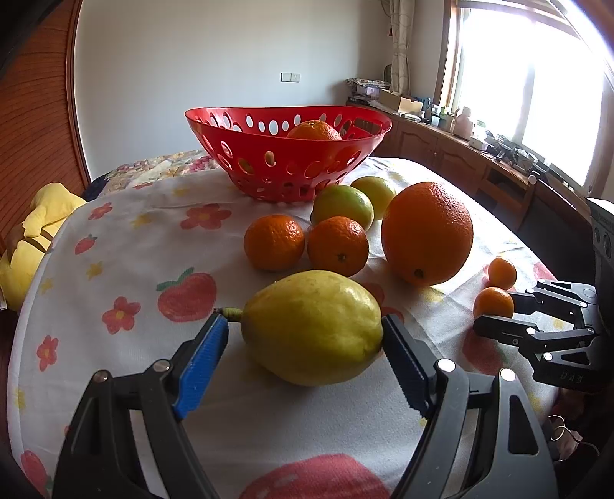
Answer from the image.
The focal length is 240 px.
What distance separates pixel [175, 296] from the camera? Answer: 0.156 m or so.
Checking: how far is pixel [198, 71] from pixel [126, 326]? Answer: Approximately 2.060 m.
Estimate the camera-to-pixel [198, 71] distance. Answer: It's 1.317 m away.
